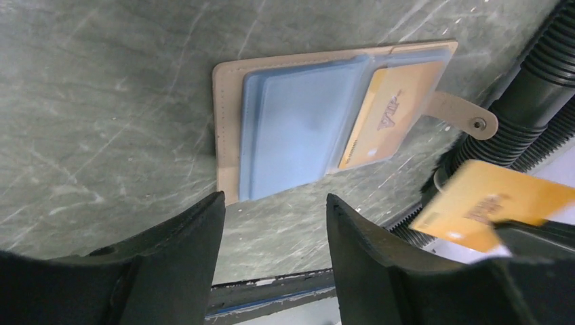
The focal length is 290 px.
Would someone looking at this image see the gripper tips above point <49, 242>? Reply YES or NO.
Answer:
YES
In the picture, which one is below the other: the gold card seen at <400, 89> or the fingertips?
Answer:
the fingertips
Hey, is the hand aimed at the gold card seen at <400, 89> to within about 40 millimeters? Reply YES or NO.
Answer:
NO
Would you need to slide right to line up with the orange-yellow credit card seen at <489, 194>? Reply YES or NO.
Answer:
YES
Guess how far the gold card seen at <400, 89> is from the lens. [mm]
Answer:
about 184 millimeters
